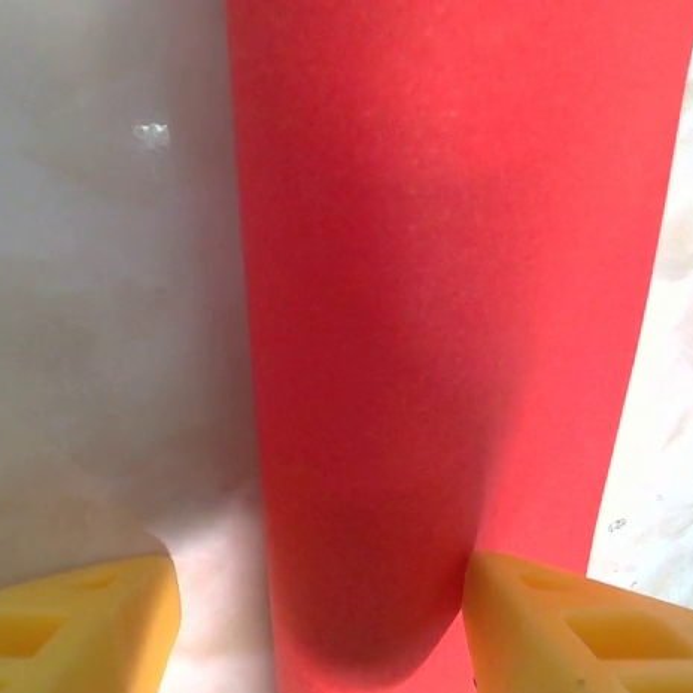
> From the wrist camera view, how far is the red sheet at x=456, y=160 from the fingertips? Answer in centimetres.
6.6 cm.
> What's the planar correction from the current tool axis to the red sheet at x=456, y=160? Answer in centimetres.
Right: 1.9 cm; up: 6.2 cm.
